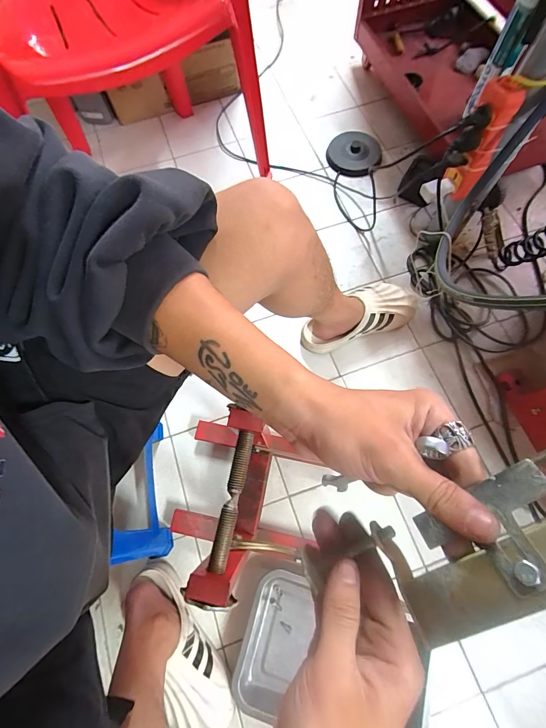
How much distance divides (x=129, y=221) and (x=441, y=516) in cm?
24.8

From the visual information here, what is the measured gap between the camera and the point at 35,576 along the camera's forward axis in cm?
24.4

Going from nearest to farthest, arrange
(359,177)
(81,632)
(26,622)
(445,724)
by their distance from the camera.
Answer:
(26,622)
(81,632)
(445,724)
(359,177)

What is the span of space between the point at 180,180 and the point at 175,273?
0.064 m

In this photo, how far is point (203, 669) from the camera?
0.558 m

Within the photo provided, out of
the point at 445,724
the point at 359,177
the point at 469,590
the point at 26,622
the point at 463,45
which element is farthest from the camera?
the point at 463,45

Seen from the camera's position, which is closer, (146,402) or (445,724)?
(146,402)

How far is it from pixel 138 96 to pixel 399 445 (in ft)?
4.610

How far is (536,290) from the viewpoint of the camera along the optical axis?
929mm

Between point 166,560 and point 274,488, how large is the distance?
25.1cm

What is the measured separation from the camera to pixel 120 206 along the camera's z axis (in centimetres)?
21.6

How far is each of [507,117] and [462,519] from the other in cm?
73.4

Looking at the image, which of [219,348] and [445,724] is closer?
[219,348]

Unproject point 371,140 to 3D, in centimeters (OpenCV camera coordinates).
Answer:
(32.2, -72.6, 111.6)

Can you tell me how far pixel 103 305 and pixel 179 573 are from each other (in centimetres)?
62.7

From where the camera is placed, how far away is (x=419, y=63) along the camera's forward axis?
1269 millimetres

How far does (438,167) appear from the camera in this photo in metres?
0.711

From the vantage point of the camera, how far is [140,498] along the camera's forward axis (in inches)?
28.17

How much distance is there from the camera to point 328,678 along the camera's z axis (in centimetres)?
17.6

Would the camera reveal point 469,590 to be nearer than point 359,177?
Yes

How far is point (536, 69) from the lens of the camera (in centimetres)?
57.0

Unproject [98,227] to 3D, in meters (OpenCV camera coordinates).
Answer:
(-0.109, -0.085, 0.215)

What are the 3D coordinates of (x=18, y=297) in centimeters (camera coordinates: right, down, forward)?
(-17.4, -4.5, 23.4)
